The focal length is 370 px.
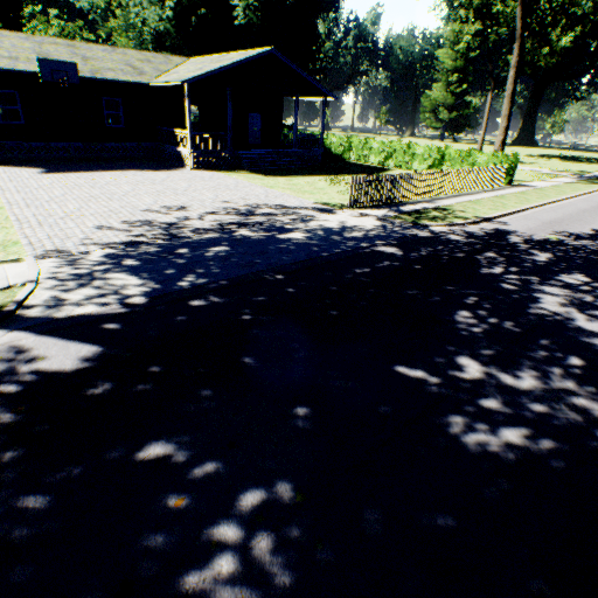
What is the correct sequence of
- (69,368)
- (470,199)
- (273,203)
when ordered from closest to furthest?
(69,368) → (273,203) → (470,199)

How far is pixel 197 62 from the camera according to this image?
79.1ft

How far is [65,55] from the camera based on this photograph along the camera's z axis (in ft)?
67.9

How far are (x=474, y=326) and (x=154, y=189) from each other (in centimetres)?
1391

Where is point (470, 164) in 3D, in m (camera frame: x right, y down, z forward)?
(10.91, -8.64, 23.16)

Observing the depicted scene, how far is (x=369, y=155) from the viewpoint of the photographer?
2894cm

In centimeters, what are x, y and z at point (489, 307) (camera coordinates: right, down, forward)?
(379, 15, 740)

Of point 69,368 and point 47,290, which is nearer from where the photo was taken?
point 69,368

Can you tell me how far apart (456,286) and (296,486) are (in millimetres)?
6062

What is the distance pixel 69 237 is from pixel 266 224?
544 centimetres

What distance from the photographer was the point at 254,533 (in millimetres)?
3326

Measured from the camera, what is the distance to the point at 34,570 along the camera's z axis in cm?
299

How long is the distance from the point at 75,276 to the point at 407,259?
298 inches

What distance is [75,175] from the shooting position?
57.4 ft

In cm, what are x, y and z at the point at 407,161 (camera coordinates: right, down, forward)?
(781, -997, 2630)

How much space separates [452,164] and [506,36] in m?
65.0

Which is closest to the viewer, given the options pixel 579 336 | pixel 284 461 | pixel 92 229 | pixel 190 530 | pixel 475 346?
pixel 190 530

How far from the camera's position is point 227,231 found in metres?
10.9

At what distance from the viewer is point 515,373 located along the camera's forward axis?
18.2 ft

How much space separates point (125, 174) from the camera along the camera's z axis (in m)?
18.6

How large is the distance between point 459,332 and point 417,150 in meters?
22.8

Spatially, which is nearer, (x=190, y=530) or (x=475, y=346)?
(x=190, y=530)

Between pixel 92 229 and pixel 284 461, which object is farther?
pixel 92 229
